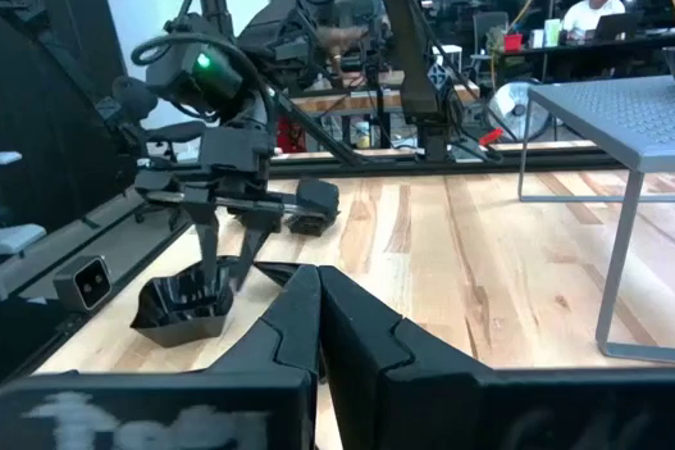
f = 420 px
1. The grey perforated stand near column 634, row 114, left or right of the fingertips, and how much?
10.5 inches right
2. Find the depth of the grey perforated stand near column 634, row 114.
13.0 inches
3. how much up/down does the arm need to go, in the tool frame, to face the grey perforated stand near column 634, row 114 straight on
0.8 inches up
